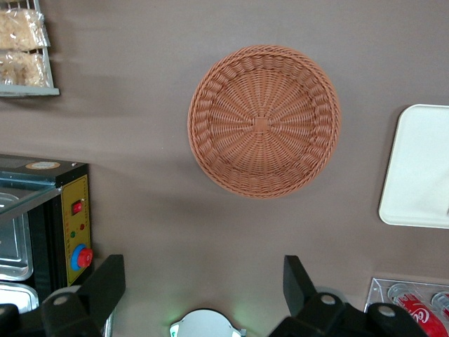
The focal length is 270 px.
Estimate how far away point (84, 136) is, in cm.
60.8
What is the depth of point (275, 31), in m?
0.534
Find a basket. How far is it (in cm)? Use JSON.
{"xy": [264, 112], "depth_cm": 56.6}
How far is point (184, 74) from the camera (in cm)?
56.4
